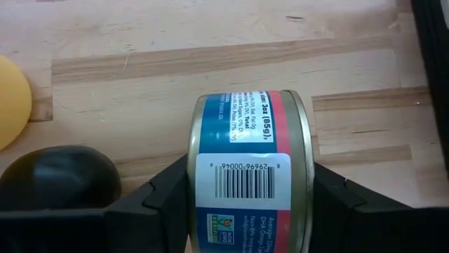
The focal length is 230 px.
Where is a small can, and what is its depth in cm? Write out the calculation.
Position in the image: (250, 164)
Edges: (188, 171), (313, 171)
Apparent span = 313 - 188 = 125 px
Real span ~ 4.5 cm
Depth = focal length * real span / apparent span = 230 * 4.5 / 125 = 8.3 cm
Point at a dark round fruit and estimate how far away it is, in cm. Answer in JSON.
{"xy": [64, 176], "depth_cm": 11.0}
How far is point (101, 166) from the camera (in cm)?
12.3
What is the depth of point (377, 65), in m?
0.18
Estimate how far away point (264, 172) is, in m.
0.08
